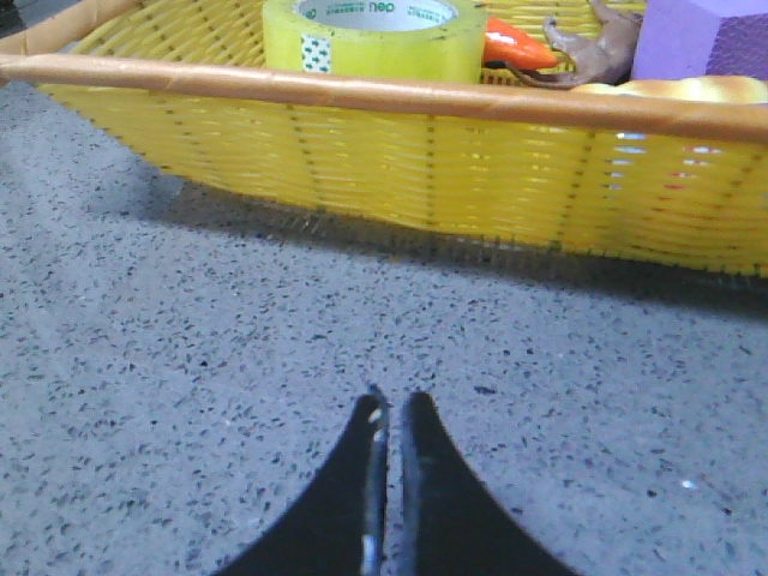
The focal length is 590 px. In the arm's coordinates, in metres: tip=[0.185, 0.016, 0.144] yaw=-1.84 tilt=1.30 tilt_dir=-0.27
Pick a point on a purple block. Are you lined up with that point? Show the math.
Purple block: at (691, 39)
Going straight down, the gripper lands at: (394, 540)
Error right in the image ≈ 0.149 m
Error up in the image ≈ 0.219 m
Image right, in the arm's axes = (cos(yaw), sin(yaw)) = (cos(-1.84), sin(-1.84)) = (-0.266, -0.964)
Image up, in the arm's axes = (-sin(yaw), cos(yaw)) = (0.964, -0.266)
Move = error right · image right + error up · image up = 0.149 · (-0.266, -0.964) + 0.219 · (0.964, -0.266) = (0.171, -0.202) m
Target = tip + move = (0.185, 0.016) + (0.171, -0.202) = (0.356, -0.186) m
Distance to move = √(0.171² + (-0.202)²) = 0.265 m
Lined up (within 0.02 m)? 0.265 ≥ 0.02, so no
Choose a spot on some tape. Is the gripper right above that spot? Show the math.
Tape: at (382, 39)
Going straight down, the gripper lands at: (394, 540)
Error right in the image ≈ 0.001 m
Error up in the image ≈ 0.187 m
Image right, in the arm's axes = (cos(yaw), sin(yaw)) = (cos(-1.84), sin(-1.84)) = (-0.266, -0.964)
Image up, in the arm's axes = (-sin(yaw), cos(yaw)) = (0.964, -0.266)
Move = error right · image right + error up · image up = 0.001 · (-0.266, -0.964) + 0.187 · (0.964, -0.266) = (0.180, -0.051) m
Target = tip + move = (0.185, 0.016) + (0.180, -0.051) = (0.365, -0.035) m
Distance to move = √(0.180² + (-0.051)²) = 0.187 m
Lined up (within 0.02 m)? 0.187 ≥ 0.02, so no
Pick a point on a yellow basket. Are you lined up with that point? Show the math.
Yellow basket: at (641, 179)
Going straight down, the gripper lands at: (394, 540)
Error right in the image ≈ 0.076 m
Error up in the image ≈ 0.081 m
Image right, in the arm's axes = (cos(yaw), sin(yaw)) = (cos(-1.84), sin(-1.84)) = (-0.266, -0.964)
Image up, in the arm's axes = (-sin(yaw), cos(yaw)) = (0.964, -0.266)
Move = error right · image right + error up · image up = 0.076 · (-0.266, -0.964) + 0.081 · (0.964, -0.266) = (0.058, -0.095) m
Target = tip + move = (0.185, 0.016) + (0.058, -0.095) = (0.243, -0.079) m
Distance to move = √(0.058² + (-0.095)²) = 0.111 m
Lined up (within 0.02 m)? 0.111 ≥ 0.02, so no
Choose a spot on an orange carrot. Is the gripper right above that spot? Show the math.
Orange carrot: at (510, 45)
Going straight down, the gripper lands at: (394, 540)
Error right in the image ≈ 0.075 m
Error up in the image ≈ 0.275 m
Image right, in the arm's axes = (cos(yaw), sin(yaw)) = (cos(-1.84), sin(-1.84)) = (-0.266, -0.964)
Image up, in the arm's axes = (-sin(yaw), cos(yaw)) = (0.964, -0.266)
Move = error right · image right + error up · image up = 0.075 · (-0.266, -0.964) + 0.275 · (0.964, -0.266) = (0.245, -0.145) m
Target = tip + move = (0.185, 0.016) + (0.245, -0.145) = (0.430, -0.129) m
Distance to move = √(0.245² + (-0.145)²) = 0.285 m
Lined up (within 0.02 m)? 0.285 ≥ 0.02, so no
